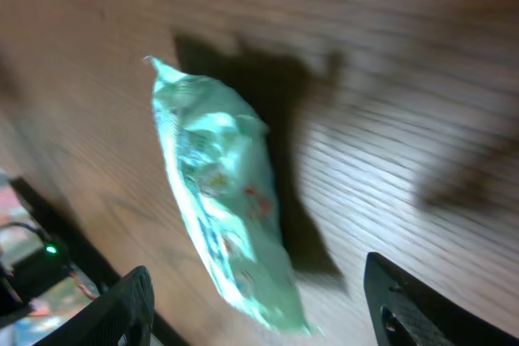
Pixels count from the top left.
How do I get my jaws over to the crinkled turquoise plastic packet at [211, 130]? Need all three directions. In cm, please. Round it. left 1 cm; up 4 cm; forward 4 cm
